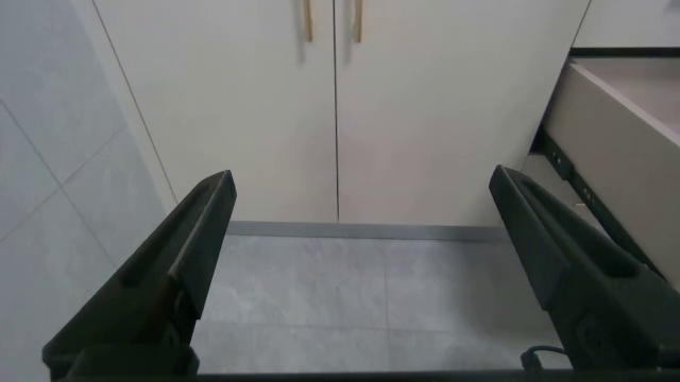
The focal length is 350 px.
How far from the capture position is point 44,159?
551 millimetres

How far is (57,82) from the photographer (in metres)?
0.567

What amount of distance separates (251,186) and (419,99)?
0.448 m

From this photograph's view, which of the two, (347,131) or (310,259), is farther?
(310,259)

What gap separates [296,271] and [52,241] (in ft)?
1.824

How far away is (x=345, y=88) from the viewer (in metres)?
0.669

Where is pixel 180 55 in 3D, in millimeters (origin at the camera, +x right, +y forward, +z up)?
(-296, 642, 264)

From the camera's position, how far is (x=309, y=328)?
32.45 inches

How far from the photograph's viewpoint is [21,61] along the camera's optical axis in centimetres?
50.5

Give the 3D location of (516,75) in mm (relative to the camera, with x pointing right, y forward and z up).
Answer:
(334, 632, 223)

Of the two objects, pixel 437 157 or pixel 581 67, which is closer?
pixel 581 67

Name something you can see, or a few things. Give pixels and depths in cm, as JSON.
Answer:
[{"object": "cabinet doors", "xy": [425, 96], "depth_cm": 66.9}]

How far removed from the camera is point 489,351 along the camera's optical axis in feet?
2.500

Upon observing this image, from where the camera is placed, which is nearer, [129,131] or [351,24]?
[351,24]

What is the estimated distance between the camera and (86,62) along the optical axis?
0.623 metres

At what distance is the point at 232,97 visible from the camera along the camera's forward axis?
695 millimetres

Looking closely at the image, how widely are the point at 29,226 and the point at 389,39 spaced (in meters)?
0.662

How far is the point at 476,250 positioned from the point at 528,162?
1.090ft
